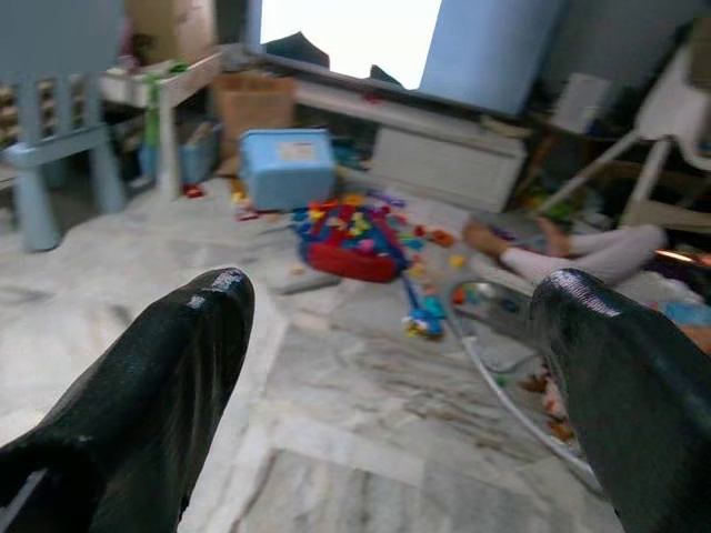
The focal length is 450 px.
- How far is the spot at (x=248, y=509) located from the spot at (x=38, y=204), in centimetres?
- roughly 91.9 centimetres
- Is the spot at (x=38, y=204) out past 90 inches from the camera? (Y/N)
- N
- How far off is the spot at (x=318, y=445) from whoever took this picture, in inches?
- roughly 35.6 inches
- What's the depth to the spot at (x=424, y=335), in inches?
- roughly 47.1 inches
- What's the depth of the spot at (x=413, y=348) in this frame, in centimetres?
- roughly 115.3 centimetres
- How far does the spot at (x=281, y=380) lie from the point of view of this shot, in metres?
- roughly 1.006 metres
